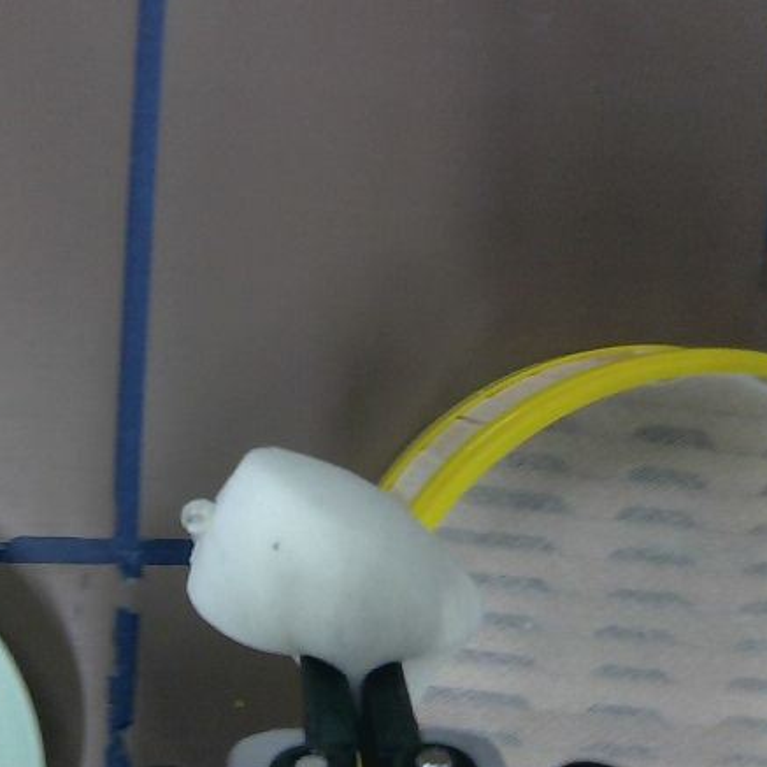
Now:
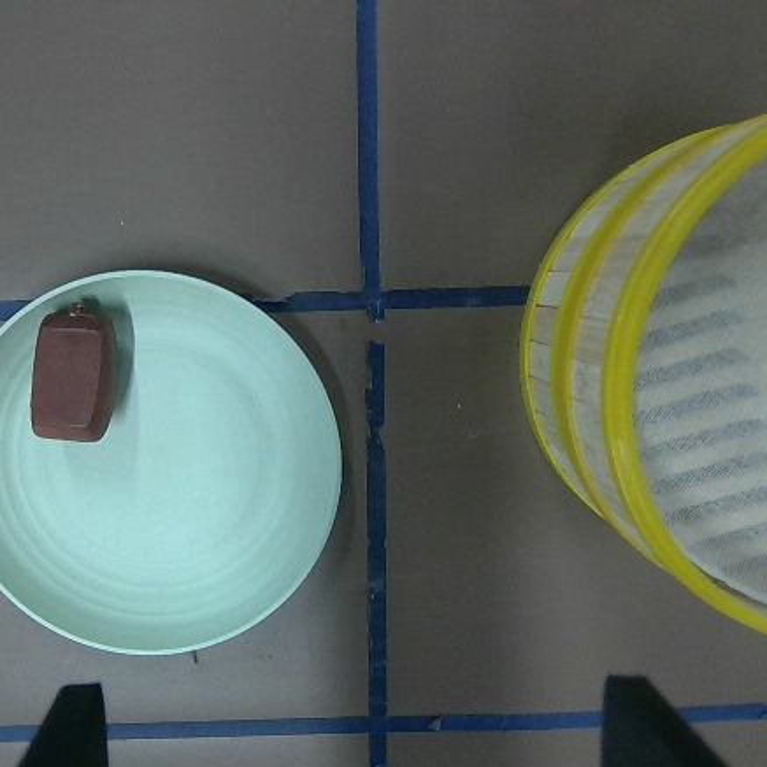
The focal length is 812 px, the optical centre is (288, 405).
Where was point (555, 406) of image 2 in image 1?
hidden
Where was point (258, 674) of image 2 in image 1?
out of view
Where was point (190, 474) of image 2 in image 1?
out of view
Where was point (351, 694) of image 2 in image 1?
out of view
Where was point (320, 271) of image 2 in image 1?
[55, 508]
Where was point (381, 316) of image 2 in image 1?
[138, 574]
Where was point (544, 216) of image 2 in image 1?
[367, 452]
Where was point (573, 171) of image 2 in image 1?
[406, 393]
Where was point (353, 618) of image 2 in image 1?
out of view
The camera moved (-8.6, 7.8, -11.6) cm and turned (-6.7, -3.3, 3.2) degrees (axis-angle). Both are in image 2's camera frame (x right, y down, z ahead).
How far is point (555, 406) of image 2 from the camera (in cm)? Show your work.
In image 1: hidden, so can't triangulate
Depth by eye ≈ 38.3 cm
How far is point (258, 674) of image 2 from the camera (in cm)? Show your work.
In image 1: out of view, so can't triangulate
Depth by eye ≈ 46.5 cm
